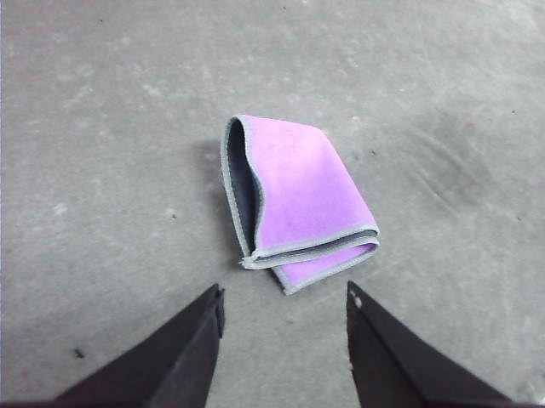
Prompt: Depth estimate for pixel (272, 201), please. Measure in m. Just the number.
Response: 0.308

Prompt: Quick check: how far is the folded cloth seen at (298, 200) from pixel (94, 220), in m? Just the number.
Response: 0.158

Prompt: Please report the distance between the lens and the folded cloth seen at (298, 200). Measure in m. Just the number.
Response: 0.319

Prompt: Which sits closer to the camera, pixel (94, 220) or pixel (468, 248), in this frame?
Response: pixel (94, 220)

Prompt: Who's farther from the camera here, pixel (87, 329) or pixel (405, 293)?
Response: pixel (405, 293)

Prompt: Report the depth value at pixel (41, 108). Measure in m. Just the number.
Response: 0.332

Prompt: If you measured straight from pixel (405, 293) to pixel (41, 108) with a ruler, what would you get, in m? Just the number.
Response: 0.349

